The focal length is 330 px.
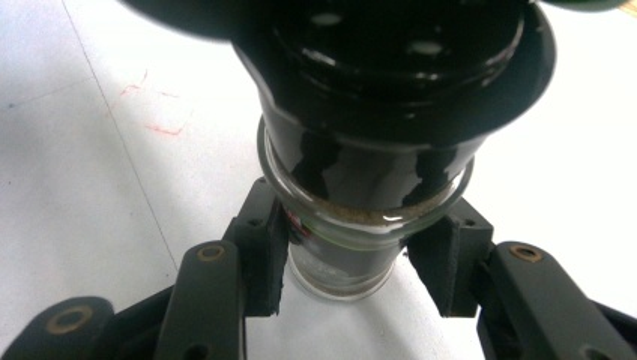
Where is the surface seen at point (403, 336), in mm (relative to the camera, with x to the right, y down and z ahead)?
(31, 57, 117)

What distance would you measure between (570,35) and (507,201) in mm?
132

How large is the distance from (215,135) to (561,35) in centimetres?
21.3

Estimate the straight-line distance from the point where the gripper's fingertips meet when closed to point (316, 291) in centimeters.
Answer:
3.6

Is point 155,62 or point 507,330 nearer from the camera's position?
point 507,330

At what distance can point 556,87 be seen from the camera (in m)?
0.177

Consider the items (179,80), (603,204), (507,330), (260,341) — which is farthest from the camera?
(179,80)

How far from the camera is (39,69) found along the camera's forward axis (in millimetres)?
182

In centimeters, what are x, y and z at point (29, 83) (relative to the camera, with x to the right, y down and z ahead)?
(-15.7, -5.3, 17.7)

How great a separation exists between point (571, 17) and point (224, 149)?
230mm

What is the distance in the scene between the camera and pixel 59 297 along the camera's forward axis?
0.123m

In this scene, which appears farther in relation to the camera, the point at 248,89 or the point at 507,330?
the point at 248,89

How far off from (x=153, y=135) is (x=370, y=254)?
0.453ft

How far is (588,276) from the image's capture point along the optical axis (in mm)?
127

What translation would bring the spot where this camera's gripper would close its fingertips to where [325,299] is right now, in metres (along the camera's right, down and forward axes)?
(-0.006, 0.038, 0.008)

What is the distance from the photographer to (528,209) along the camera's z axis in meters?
0.141

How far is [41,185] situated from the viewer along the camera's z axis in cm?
14.6

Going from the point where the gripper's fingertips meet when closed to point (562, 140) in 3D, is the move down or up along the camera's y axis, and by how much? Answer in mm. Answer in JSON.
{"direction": "up", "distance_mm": 26}

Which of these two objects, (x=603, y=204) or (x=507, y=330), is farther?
(x=603, y=204)

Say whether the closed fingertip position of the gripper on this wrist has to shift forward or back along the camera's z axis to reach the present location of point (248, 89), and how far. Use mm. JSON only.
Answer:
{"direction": "forward", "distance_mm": 63}

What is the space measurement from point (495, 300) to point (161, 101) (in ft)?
0.562

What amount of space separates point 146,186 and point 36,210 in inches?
1.82

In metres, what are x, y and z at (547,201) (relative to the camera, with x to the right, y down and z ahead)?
(0.101, 0.010, 0.143)

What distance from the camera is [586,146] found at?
0.517ft

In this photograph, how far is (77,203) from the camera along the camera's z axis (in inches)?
5.59

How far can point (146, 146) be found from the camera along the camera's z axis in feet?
0.515

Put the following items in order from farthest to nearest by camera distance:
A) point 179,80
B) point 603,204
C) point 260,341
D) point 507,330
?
point 179,80 > point 603,204 > point 260,341 > point 507,330
